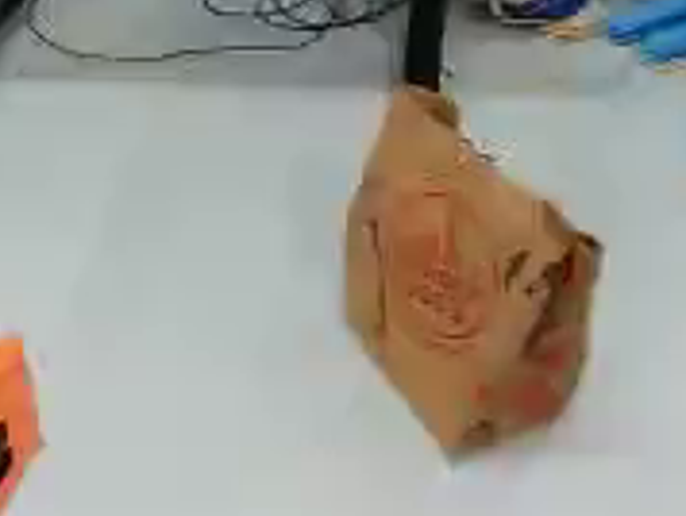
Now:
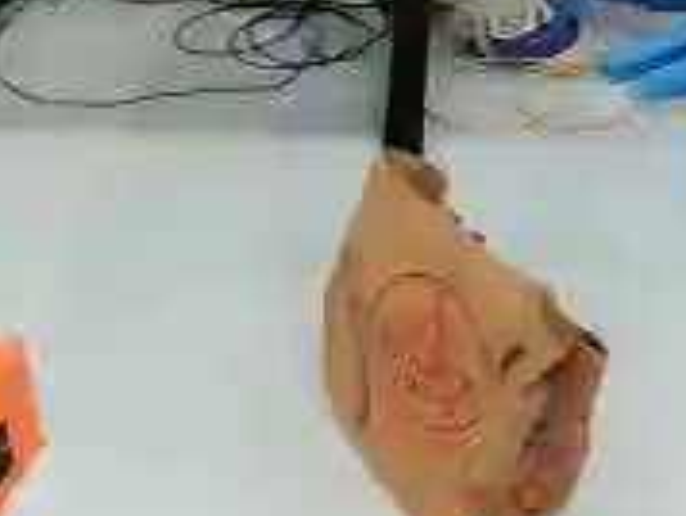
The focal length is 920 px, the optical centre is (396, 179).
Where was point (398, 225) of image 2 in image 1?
[414, 150]
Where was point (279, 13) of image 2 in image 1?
out of view
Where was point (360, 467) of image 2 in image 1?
[377, 378]
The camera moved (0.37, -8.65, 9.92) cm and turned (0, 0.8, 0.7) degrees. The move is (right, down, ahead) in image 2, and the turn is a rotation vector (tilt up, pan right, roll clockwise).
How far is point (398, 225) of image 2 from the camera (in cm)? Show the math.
Match in image 1: (414, 150)
Lens distortion: small
Corrected for the turn = (414, 150) rotated by (0, -0.8, -0.7) degrees = (401, 150)
Shift in y = 150 − 225 = -75 px
Pixels from centre = 150 − 179 = -29 px
Depth = (focal length × move down − pixels from centre × move ahead) ÷ shift = (920 × (-8.65) − (-29) × 9.92) ÷ (-75) = (-7958 − (-287.68)) ÷ (-75) = -7670.32 ÷ (-75) = 102.3 cm
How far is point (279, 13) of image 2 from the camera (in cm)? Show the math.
Match in image 1: out of view, so can't triangulate
Depth by eye ≈ 189.7 cm
